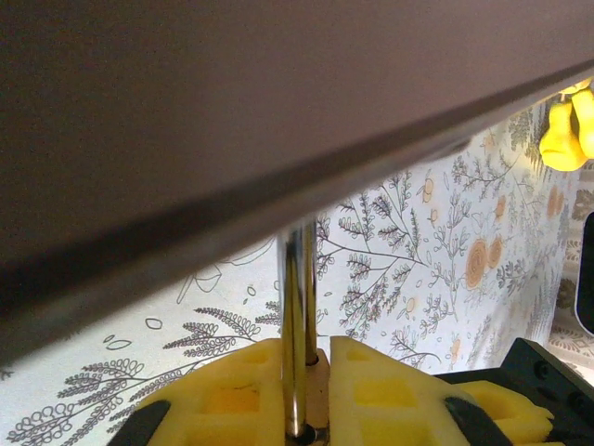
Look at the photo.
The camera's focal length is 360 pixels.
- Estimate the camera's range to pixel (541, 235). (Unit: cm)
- 40.8 cm
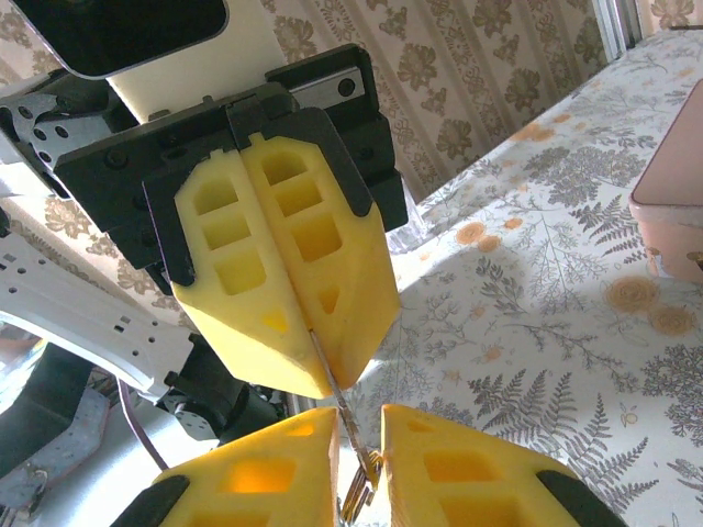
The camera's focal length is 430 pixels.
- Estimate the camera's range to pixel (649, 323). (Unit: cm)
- 34.6 cm
